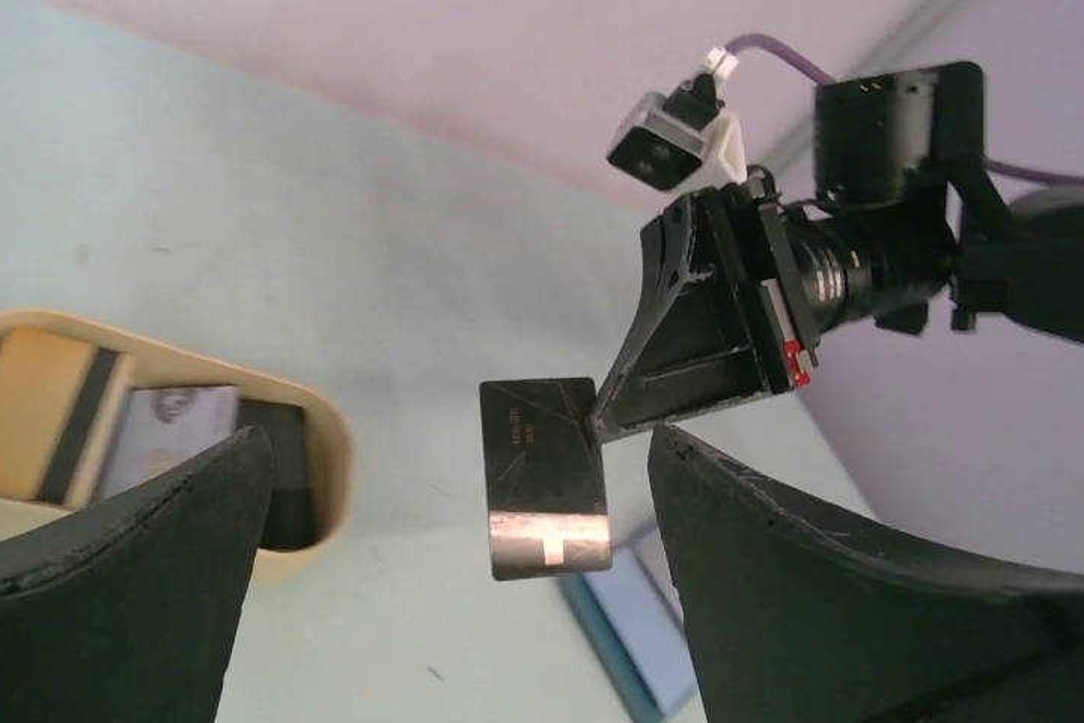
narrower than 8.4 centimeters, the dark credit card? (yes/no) Yes.
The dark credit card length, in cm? 8.3 centimeters.
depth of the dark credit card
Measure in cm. 27.7 centimeters.
